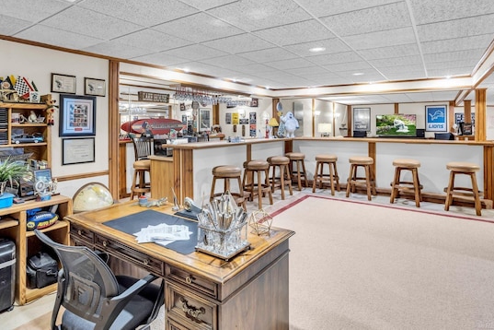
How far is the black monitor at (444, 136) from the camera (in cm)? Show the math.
Endpoints: (434, 136), (454, 136)
Physical size ≈ 38.3 cm
Size in the image = 454 − 434 = 20 px
Focal length ≈ 300 px
Depth = focal length × physical size / size in the image = 300 × 38.3 / 20 = 574.5 cm
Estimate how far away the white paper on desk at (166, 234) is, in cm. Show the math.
Endpoints: (134, 233), (190, 237)
Physical size ≈ 31.1 cm
Size in the image = √((190 − 134)² + (237 − 233)²) = 56 px
Depth = focal length × physical size / size in the image = 300 × 31.1 / 56 = 166.6 cm
